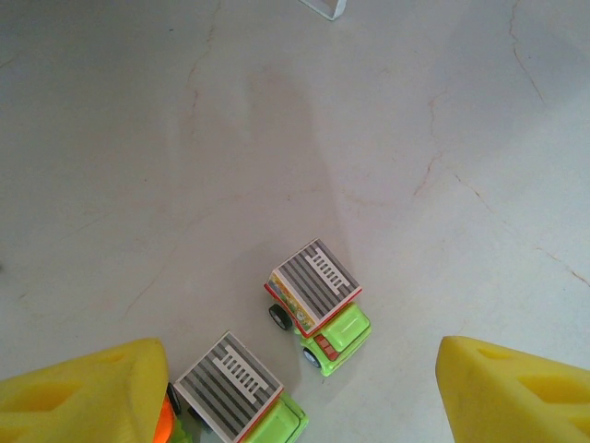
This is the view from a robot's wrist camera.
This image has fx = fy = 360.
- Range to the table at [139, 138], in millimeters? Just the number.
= 205
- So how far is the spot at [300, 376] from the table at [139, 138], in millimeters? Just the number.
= 153
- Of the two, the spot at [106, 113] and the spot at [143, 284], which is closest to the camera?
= spot at [143, 284]
